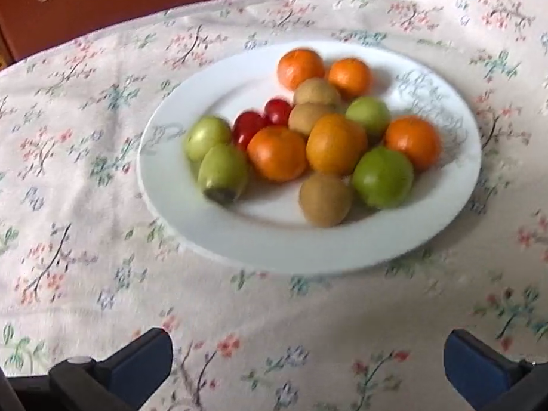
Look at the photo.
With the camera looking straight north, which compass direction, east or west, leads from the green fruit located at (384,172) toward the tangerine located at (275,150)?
West.
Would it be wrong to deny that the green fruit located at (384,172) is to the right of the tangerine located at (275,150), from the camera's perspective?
Yes.
